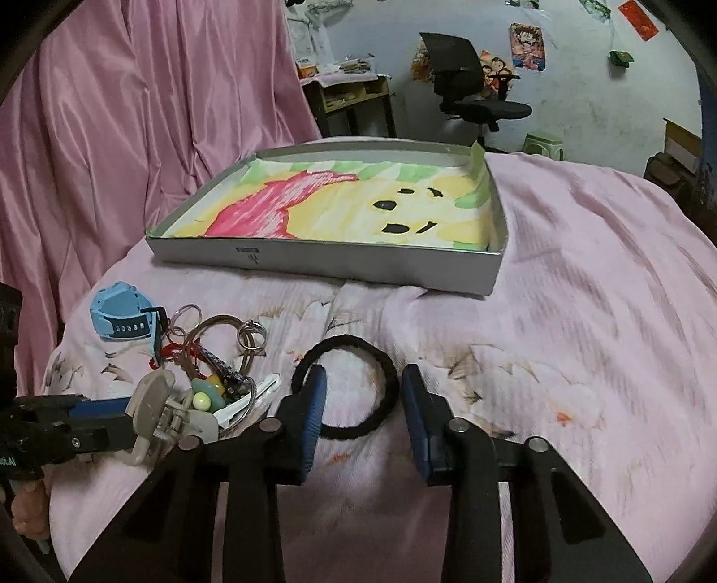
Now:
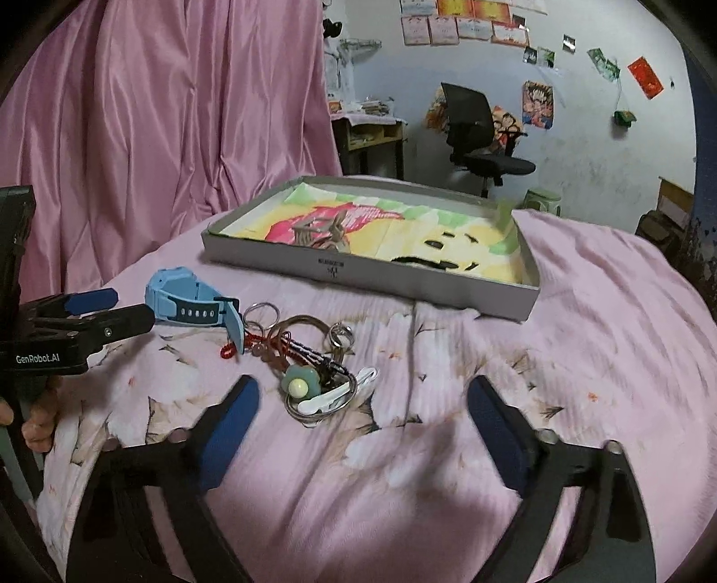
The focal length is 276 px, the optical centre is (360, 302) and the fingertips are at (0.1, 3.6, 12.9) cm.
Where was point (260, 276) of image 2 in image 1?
[196, 273]
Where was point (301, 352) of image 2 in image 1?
[210, 360]
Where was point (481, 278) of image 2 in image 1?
[421, 247]
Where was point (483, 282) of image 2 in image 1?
[424, 251]
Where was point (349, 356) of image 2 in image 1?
[260, 357]
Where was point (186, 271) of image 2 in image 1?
[122, 286]
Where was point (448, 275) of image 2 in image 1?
[379, 248]
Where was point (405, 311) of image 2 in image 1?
[326, 297]
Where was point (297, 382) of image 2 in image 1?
[199, 397]
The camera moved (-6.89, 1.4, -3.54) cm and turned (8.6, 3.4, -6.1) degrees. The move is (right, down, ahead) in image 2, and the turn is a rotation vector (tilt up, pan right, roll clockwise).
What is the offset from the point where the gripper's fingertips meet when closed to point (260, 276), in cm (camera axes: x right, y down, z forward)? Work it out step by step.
Same point in image 1: (196, 273)
Lens distortion: too large to triangulate
Estimated depth ≈ 25.3 cm
Right of the camera ≈ -9.7 cm
Down from the camera ≈ -2.5 cm
From the fingertips = (right, down, depth) − fingertips = (-9.7, -2.5, 25.3) − (0.1, 3.6, 12.9) = (-9.8, -6.1, 12.4) cm
Between the fingers? no
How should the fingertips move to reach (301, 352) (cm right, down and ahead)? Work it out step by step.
Same point in image 1: (210, 360)
Lens distortion: too large to triangulate
Estimated depth ≈ 17.3 cm
Right of the camera = (x − centre x) × depth ÷ focal length = (301 − 360) × 17.3 ÷ 276 = -3.7 cm
Down from the camera = (y − centre y) × depth ÷ focal length = (352 − 302) × 17.3 ÷ 276 = 3.1 cm
From the fingertips = (right, down, depth) − fingertips = (-3.7, 3.1, 17.3) − (0.1, 3.6, 12.9) = (-3.8, -0.5, 4.4) cm
Between the fingers? no
